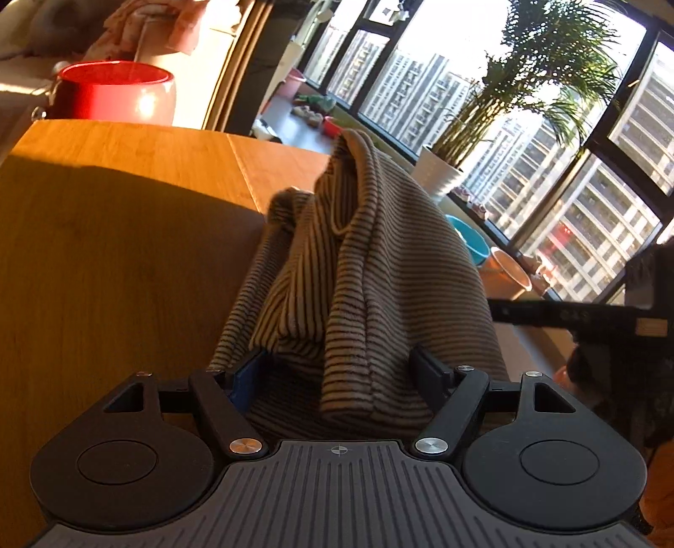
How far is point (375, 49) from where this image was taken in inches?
99.38

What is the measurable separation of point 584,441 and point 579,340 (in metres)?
0.157

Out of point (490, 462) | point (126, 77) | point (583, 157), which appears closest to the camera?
point (490, 462)

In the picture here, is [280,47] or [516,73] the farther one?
[516,73]

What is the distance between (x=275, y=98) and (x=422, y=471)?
3.499 metres

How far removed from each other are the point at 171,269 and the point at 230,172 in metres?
0.156

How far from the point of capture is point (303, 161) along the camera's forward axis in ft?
1.329

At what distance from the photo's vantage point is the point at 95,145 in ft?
0.746

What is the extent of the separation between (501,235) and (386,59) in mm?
1959

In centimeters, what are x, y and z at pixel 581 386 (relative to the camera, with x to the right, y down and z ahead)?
(18.2, 8.0, 17.3)

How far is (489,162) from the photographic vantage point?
74.53 inches

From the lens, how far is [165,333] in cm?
15.2

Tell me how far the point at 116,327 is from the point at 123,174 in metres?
0.160

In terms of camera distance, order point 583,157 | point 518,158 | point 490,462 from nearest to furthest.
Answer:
point 490,462
point 583,157
point 518,158

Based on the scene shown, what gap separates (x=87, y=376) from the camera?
11.1 centimetres

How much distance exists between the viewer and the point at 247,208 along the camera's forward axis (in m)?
0.269

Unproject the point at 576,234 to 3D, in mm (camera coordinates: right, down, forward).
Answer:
(1465, -271, 1507)

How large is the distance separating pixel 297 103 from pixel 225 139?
3130mm

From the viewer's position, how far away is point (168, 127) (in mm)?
315

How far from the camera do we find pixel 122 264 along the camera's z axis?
165 mm

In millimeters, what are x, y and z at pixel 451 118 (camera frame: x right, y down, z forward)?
(899, -1257, 2135)

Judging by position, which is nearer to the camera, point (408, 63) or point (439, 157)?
point (439, 157)

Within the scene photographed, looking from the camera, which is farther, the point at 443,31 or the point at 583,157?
the point at 443,31
